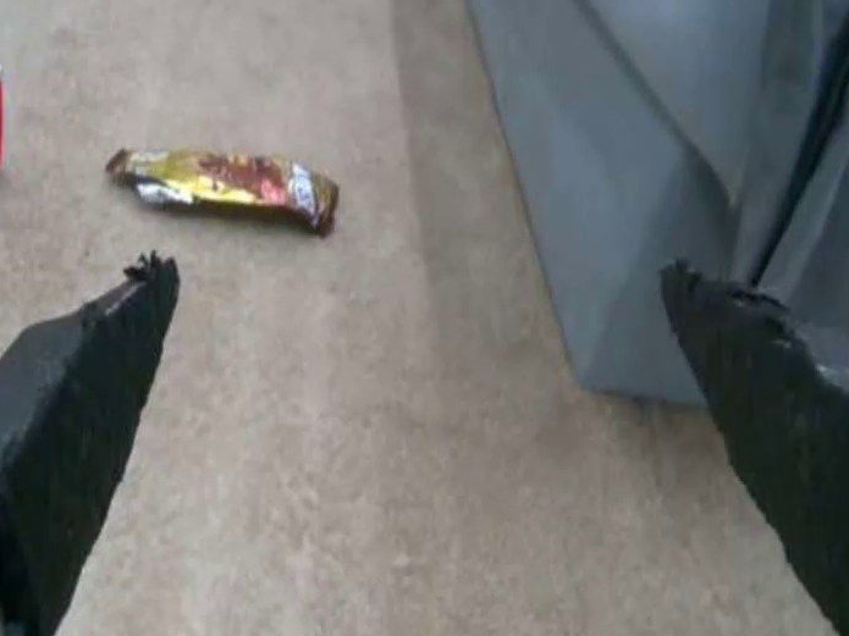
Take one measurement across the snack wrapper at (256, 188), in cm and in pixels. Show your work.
Physical span ≈ 20.5 cm
Edge pixels: (108, 162), (338, 203)
Span in the image = √((338 - 108)² + (203 - 162)²) = 234 px
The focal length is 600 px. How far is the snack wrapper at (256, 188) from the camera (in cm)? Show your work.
Depth = focal length · physical span / span in the image = 600 · 20.5 / 234 = 52.6 cm
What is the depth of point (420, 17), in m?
0.877
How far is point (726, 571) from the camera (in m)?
0.404
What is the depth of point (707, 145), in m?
0.339
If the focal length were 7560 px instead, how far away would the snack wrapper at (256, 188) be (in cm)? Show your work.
Depth = focal length · physical span / span in the image = 7560 · 20.5 / 234 = 662.3 cm
